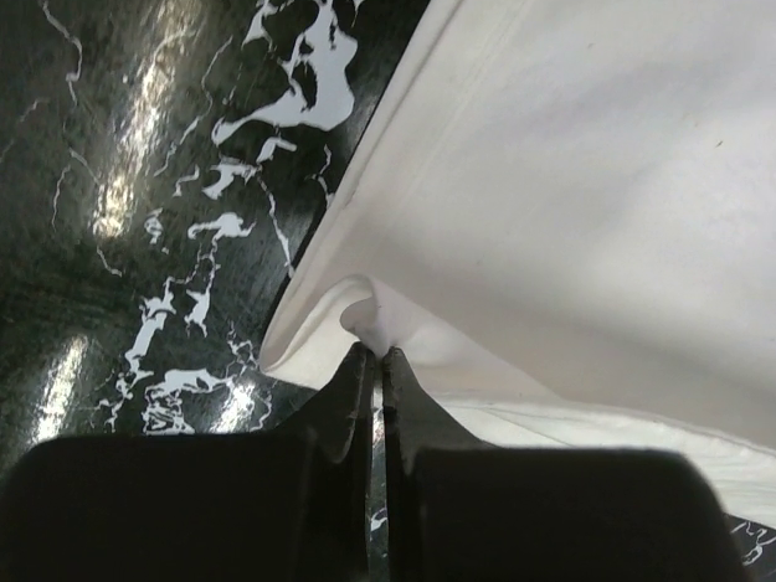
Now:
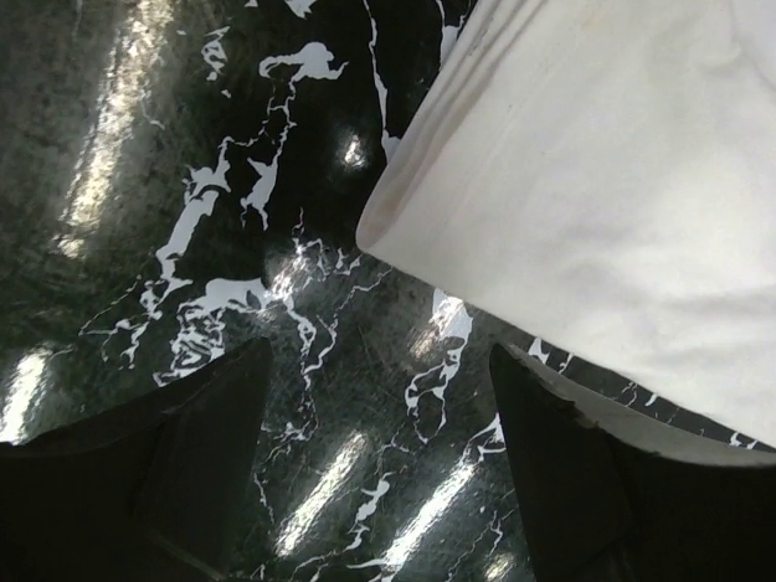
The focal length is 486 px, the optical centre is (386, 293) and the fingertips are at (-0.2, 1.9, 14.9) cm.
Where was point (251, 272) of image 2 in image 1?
[198, 364]
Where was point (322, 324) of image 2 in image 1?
[259, 398]
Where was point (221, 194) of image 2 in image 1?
[169, 315]
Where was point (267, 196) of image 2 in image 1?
[204, 314]
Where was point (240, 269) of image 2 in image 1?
[189, 363]
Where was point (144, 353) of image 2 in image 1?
[122, 421]
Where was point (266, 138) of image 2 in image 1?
[198, 277]
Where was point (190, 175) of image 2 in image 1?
[144, 303]
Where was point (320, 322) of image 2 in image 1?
[257, 397]
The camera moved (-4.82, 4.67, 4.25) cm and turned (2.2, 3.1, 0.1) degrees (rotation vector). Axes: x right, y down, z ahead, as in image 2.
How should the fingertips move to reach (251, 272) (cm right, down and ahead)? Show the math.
In image 1: (198, 364)
Lens distortion: small
Without the rotation = (198, 364) rotated by (-2.2, -3.1, -0.1) degrees = (166, 385)
Shift in y = 385 - 272 = 113 px
Pixels from centre = 385 - 293 = 92 px
Depth = (focal length · move down - pixels from centre · move ahead) / shift = (486 · 4.67 - 92 · 4.25) / 113 = (2269.62 - 391) / 113 = 1878.62 / 113 = 16.6 cm
Right of the camera = (x - centre x) · depth / focal length = (251 - 386) · 16.6 / 486 = -4.6 cm
Down from the camera = (y - centre y) · depth / focal length = (272 - 293) · 16.6 / 486 = -0.7 cm
Offset = (right, down, depth) - fingertips = (-4.6, -0.7, 16.6) - (-0.2, 1.9, 14.9) = (-4.4, -2.6, 1.7) cm
Between the fingers? no
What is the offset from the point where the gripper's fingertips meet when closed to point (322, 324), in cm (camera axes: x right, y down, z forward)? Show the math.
In image 1: (259, 398)
Lens distortion: small
Without the rotation = (259, 398) rotated by (-2.2, -3.1, -0.1) degrees = (229, 420)
Shift in y = 420 - 324 = 96 px
Pixels from centre = 420 - 293 = 127 px
Depth = (focal length · move down - pixels from centre · move ahead) / shift = (486 · 4.67 - 127 · 4.25) / 96 = (2269.62 - 539.75) / 96 = 1729.87 / 96 = 18.0 cm
Right of the camera = (x - centre x) · depth / focal length = (322 - 386) · 18.0 / 486 = -2.4 cm
Down from the camera = (y - centre y) · depth / focal length = (324 - 293) · 18.0 / 486 = 1.1 cm
Offset = (right, down, depth) - fingertips = (-2.4, 1.1, 18.0) - (-0.2, 1.9, 14.9) = (-2.2, -0.8, 3.1) cm
Between the fingers? no
